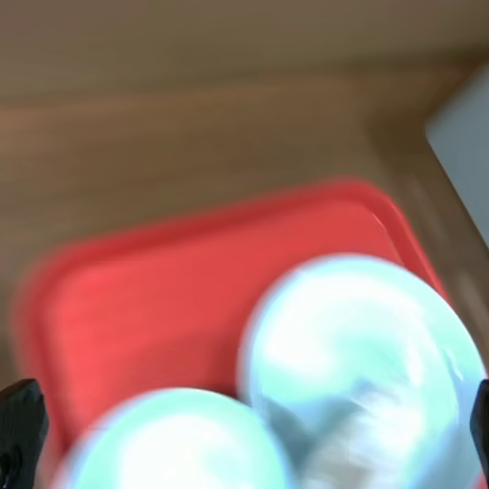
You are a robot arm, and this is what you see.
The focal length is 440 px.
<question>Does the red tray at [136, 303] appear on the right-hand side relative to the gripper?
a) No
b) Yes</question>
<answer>a)</answer>
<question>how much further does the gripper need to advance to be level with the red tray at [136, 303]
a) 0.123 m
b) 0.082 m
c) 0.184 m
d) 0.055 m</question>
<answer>c)</answer>
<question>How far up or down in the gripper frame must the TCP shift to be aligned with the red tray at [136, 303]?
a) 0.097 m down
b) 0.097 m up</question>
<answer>a)</answer>
